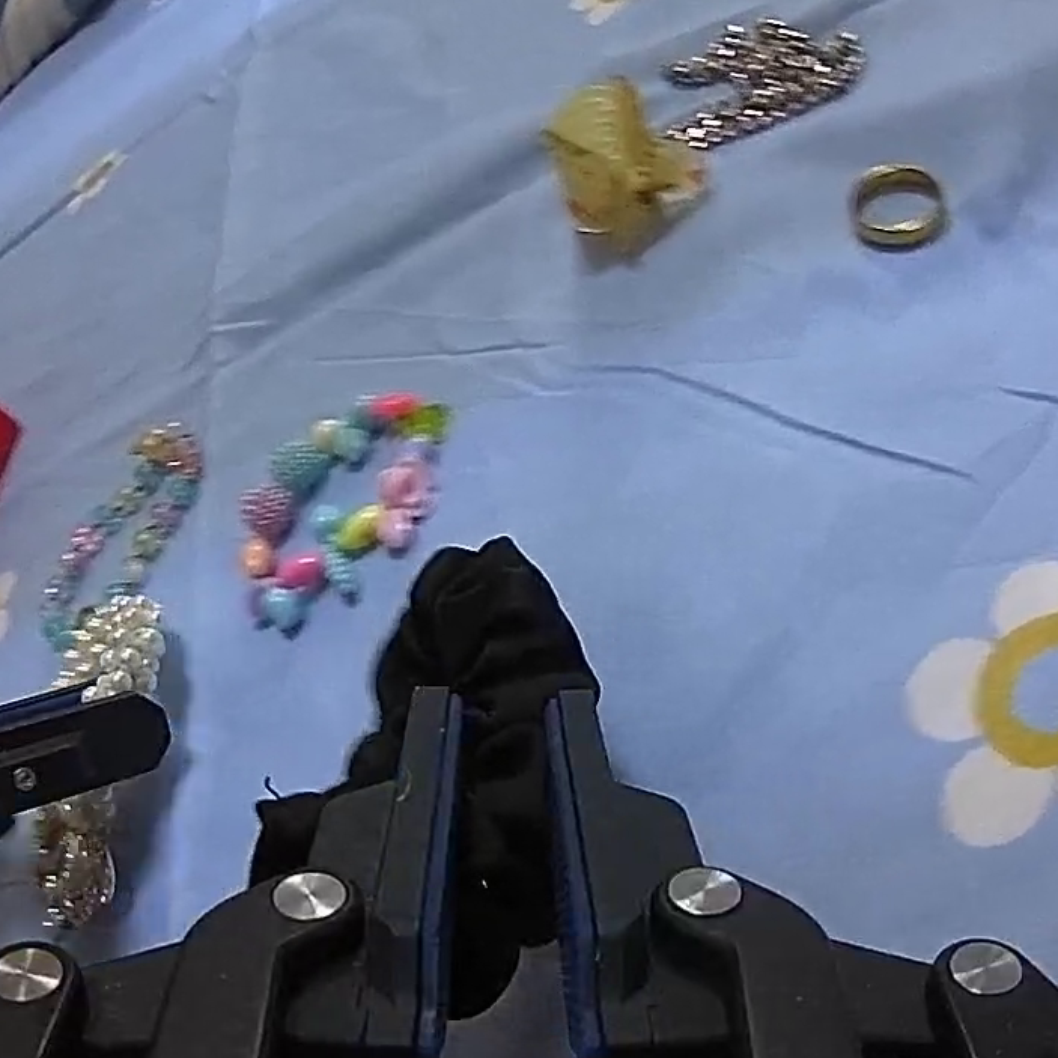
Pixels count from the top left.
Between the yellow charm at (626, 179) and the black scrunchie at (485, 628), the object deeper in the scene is the yellow charm.
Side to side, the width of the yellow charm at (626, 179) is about 4 cm.
